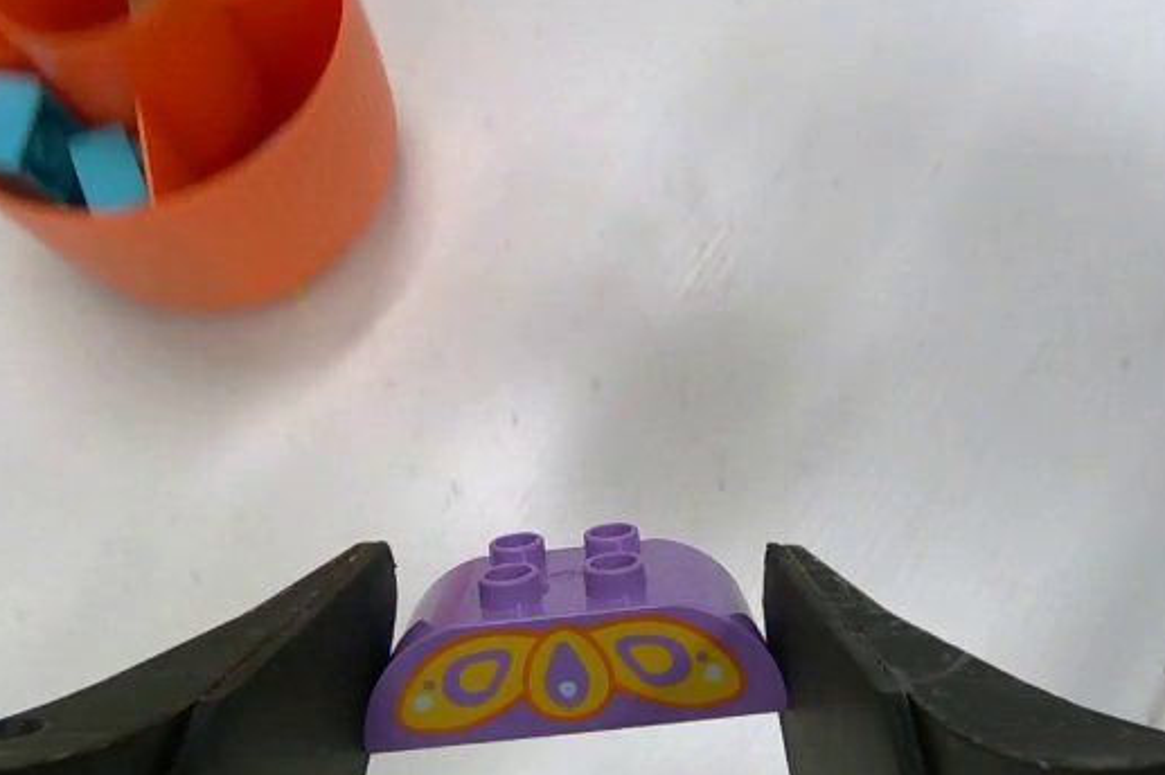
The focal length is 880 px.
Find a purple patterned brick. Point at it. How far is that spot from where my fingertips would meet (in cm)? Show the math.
Where the fingertips would meet: pixel (575, 564), depth: about 14.9 cm
Purple patterned brick: pixel (611, 634), depth: about 12.9 cm
Ahead = object depth - fingertip depth = 12.9 - 14.9 = -2.0 cm
Right of the fingertips: about 0.6 cm
Down from the fingertips: about 0.8 cm
Straight-line distance = sqrt(ahead^2 + right^2 + down^2) = sqrt((-2.0)^2 + 0.6^2 + 0.8^2) = 2.2 cm
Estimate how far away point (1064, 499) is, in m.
0.33
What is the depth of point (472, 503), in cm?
34.0
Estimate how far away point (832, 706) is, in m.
0.10
